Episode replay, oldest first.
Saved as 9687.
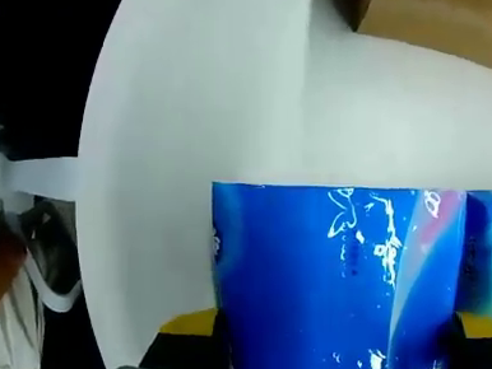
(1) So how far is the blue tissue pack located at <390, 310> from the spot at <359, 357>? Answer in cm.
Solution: 2
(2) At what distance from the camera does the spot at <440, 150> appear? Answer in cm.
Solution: 13
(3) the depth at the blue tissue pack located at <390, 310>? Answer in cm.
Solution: 8
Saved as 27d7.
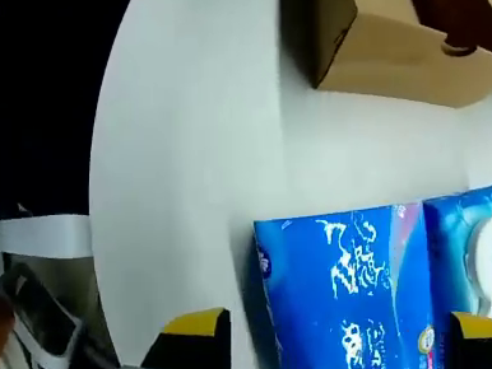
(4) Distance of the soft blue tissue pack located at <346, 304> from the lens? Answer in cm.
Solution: 12
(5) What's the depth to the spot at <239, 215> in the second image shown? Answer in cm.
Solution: 19
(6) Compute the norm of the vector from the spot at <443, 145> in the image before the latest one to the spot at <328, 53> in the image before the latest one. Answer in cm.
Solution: 9
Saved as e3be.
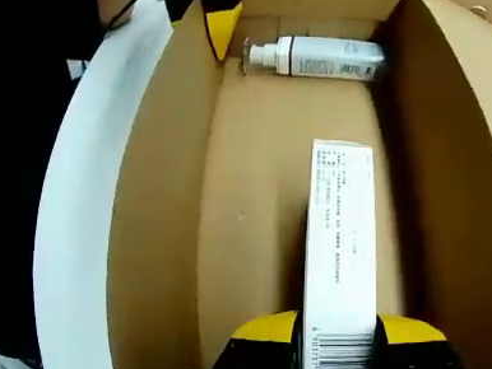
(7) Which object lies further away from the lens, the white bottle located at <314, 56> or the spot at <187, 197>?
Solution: white bottle located at <314, 56>
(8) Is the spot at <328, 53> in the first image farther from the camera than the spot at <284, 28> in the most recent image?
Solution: No
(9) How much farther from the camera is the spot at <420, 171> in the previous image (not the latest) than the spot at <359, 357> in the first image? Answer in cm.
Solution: 12
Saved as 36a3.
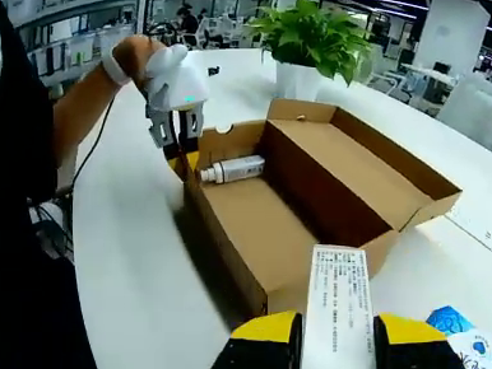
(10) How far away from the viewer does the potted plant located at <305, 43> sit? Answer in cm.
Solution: 66
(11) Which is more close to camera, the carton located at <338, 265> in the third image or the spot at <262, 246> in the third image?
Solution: carton located at <338, 265> in the third image
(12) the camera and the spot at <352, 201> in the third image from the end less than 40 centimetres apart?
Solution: Yes
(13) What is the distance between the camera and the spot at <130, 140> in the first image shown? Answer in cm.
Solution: 17
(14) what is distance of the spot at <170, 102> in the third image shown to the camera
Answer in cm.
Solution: 14
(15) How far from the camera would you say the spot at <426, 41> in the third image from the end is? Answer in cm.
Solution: 12
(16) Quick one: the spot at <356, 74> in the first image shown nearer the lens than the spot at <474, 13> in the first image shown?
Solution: No
